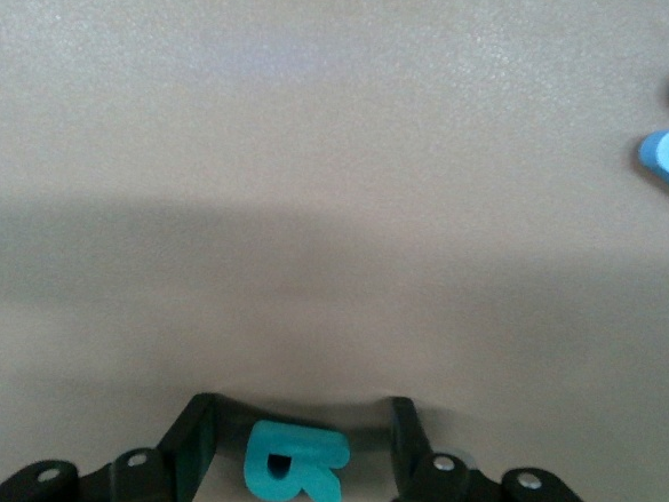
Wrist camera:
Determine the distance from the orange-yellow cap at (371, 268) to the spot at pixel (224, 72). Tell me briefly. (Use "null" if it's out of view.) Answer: null
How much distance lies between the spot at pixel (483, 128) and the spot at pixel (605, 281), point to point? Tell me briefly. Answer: Going straight from the spot at pixel (483, 128) to the spot at pixel (605, 281) covers 6.2 cm.
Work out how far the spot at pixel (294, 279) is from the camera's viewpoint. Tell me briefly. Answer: Looking through the camera, the spot at pixel (294, 279) is about 13.9 cm away.
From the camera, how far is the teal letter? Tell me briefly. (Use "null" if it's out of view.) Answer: The camera sees the teal letter at a depth of 14.9 cm.
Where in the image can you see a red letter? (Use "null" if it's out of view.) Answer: null
